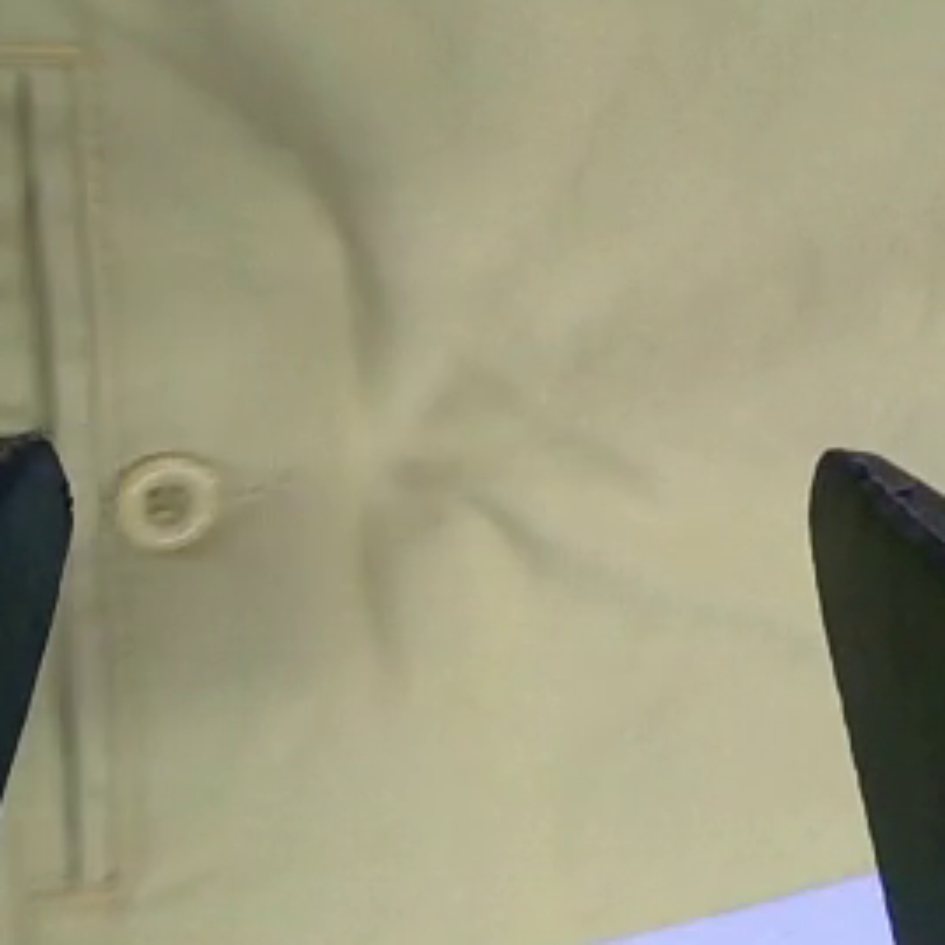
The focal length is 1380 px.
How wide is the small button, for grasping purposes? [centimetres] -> 1.6cm
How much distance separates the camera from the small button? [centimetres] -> 21.5cm
